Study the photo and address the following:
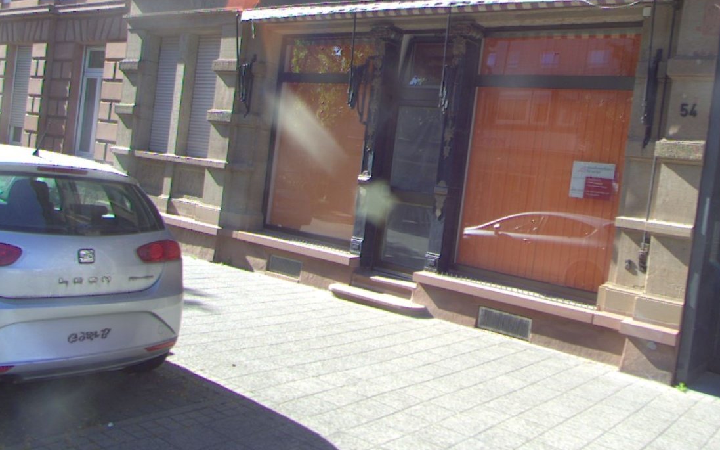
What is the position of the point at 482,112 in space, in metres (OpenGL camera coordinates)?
(1.58, 1.38, -8.11)

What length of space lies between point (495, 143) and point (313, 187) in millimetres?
3255

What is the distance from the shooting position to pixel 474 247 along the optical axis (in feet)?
26.7

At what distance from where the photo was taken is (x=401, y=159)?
9025 millimetres

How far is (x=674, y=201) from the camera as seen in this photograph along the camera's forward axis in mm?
5911

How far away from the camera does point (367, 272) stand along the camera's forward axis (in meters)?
8.94

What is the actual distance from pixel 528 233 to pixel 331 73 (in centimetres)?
392

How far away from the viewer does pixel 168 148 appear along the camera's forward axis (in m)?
11.9

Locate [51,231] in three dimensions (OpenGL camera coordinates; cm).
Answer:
(-169, -3, -388)

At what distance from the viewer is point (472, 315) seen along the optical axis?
7478 millimetres

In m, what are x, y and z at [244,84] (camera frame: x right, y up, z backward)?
(-1.75, 2.11, -10.37)

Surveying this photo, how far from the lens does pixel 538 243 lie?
7541mm

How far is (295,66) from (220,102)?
52.7 inches

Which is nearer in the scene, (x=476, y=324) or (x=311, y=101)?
(x=476, y=324)

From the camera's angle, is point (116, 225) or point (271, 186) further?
point (271, 186)

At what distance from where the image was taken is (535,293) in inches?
285

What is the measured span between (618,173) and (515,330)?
2.05 metres

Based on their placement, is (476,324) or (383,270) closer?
(476,324)

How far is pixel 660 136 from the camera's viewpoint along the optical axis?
6.06m

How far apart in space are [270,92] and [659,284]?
21.9 feet

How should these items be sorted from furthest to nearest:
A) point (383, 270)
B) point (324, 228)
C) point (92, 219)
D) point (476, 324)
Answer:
point (324, 228), point (383, 270), point (476, 324), point (92, 219)

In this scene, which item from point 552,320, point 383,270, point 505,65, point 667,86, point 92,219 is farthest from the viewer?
point 383,270

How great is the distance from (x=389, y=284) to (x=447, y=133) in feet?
6.64
